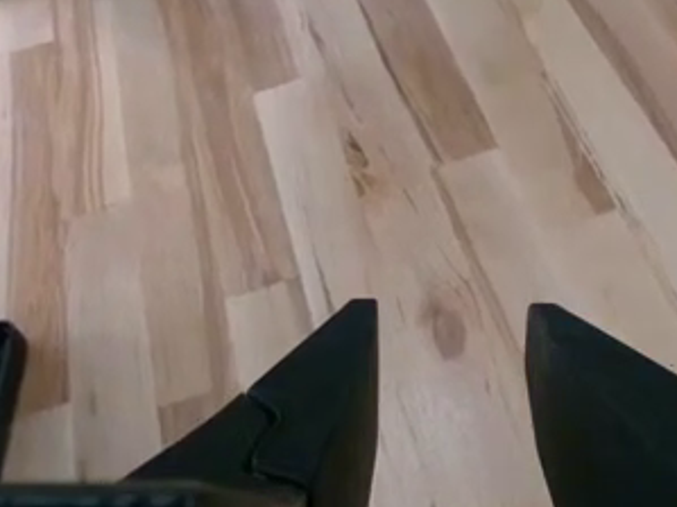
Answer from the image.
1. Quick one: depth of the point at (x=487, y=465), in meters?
about 0.338 meters
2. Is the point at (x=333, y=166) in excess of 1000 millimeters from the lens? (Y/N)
N
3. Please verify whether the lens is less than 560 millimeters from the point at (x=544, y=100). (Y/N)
Y
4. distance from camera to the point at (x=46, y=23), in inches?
about 21.9 inches
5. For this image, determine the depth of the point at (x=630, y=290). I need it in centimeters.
about 36.8 centimeters
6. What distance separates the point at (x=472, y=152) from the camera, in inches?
about 16.9 inches
